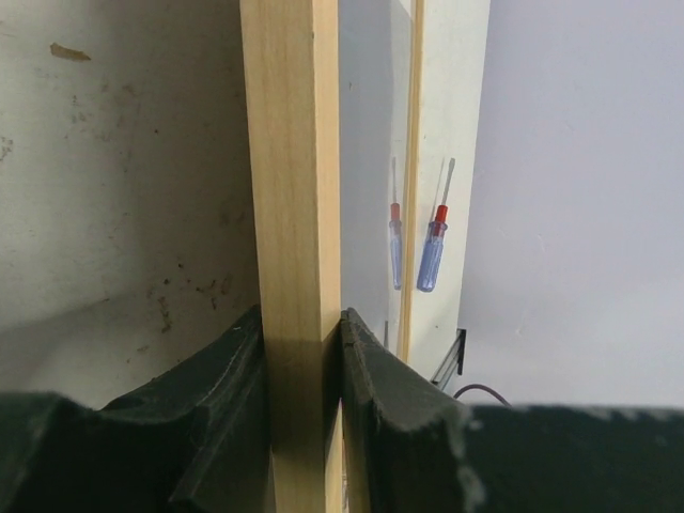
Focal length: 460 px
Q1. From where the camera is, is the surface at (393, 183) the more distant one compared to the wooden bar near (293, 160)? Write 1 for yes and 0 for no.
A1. 1

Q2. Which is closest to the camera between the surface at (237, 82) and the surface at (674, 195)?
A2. the surface at (237, 82)

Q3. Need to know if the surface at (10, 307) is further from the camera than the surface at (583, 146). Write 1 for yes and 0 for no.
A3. 0

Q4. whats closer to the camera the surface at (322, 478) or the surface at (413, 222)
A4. the surface at (322, 478)

